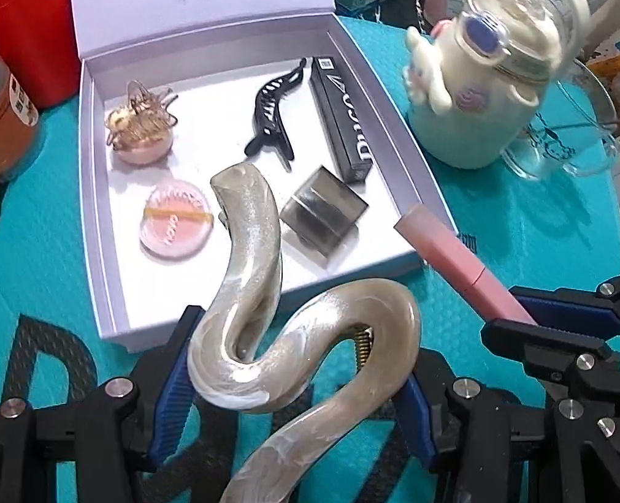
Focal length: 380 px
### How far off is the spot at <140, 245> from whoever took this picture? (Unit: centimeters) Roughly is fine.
around 25 centimeters

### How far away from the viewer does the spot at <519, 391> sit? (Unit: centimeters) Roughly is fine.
around 26 centimeters

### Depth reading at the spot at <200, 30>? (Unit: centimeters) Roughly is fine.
around 26 centimeters

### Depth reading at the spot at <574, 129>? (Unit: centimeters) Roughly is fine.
around 24 centimeters

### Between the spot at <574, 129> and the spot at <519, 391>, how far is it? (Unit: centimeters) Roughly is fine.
around 22 centimeters

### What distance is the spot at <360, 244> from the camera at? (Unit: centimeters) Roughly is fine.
around 28 centimeters

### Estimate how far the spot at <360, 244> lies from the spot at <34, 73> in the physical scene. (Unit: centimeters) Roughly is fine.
around 31 centimeters

